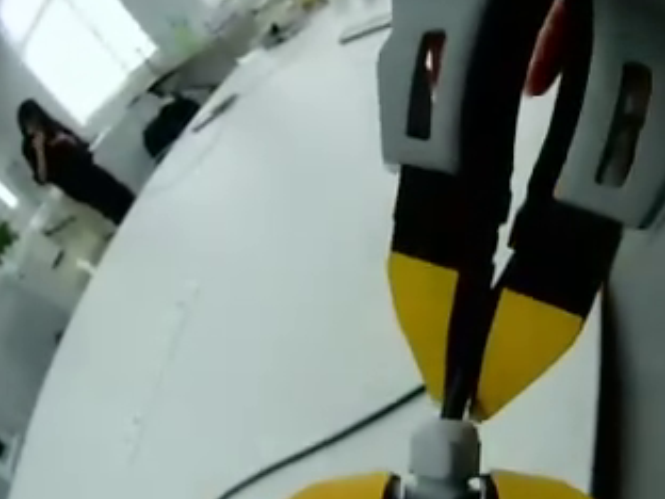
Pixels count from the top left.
How far does the camera sit from the surface at (337, 129), in cm? Round it. 73
Is the surface at (631, 71) less than 10 cm from the camera? Reply YES or NO. YES.
Can you measure the surface at (124, 150) to the surface at (359, 205), in cm? Round it. 134
20 cm — is the surface at (414, 419) closer than that to the camera? Reply YES or NO. NO.
How far into the scene is the surface at (359, 205), counting from the camera, in cm? Round it. 56
how much behind the surface at (293, 82) is the surface at (124, 150)
(in cm) Round it. 53
what depth is the surface at (280, 436) at
(in cm) Round it. 42
